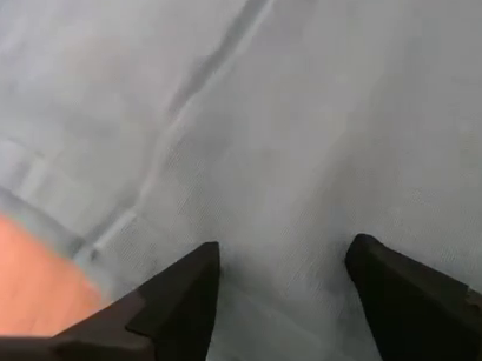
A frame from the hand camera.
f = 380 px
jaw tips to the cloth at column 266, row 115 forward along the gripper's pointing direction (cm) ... 2.1
